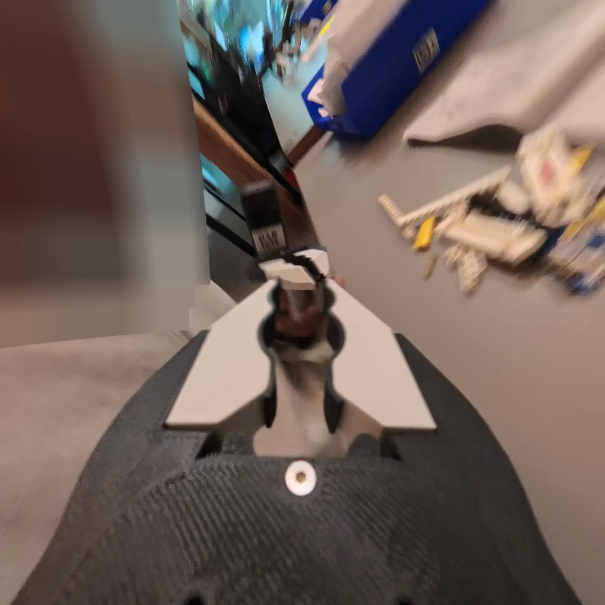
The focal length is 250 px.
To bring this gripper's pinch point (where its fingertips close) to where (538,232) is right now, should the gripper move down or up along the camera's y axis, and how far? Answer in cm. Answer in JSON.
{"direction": "up", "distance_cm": 4.0}

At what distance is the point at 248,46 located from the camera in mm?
3322

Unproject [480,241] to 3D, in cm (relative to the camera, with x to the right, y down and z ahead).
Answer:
(15.4, -5.3, 22.0)

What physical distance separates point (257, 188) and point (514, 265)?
256 millimetres

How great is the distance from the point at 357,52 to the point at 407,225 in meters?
0.296

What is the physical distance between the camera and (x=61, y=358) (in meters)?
0.182

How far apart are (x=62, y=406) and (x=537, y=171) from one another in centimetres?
40.1

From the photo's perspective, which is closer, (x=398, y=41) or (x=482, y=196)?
(x=482, y=196)

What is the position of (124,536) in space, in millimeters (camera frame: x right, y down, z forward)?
(-30, 39, 42)

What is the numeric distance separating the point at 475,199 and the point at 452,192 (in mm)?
47

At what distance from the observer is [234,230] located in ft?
10.269

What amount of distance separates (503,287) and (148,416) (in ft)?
0.815

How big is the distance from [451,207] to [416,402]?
26.5 centimetres

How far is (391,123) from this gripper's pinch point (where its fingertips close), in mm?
435

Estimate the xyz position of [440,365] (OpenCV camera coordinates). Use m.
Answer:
(0.114, 0.052, 0.209)

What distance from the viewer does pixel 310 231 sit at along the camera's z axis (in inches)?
73.25

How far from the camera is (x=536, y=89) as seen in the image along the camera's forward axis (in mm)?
232

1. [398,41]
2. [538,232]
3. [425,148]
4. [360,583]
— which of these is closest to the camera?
[360,583]

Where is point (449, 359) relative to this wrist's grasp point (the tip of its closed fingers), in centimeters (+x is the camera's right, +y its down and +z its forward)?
(12.0, 6.0, 5.4)

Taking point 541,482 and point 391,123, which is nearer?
point 541,482

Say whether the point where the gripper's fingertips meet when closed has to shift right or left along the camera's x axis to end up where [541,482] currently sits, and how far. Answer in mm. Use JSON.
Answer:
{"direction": "right", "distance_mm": 137}

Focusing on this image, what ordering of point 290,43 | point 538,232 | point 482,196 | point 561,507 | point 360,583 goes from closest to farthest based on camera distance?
point 360,583
point 561,507
point 538,232
point 482,196
point 290,43

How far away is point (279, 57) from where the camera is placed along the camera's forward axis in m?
1.304

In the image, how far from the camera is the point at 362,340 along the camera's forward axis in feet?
0.293

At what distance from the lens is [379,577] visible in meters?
0.039

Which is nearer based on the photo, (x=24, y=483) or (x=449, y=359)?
(x=24, y=483)

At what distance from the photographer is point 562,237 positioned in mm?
187
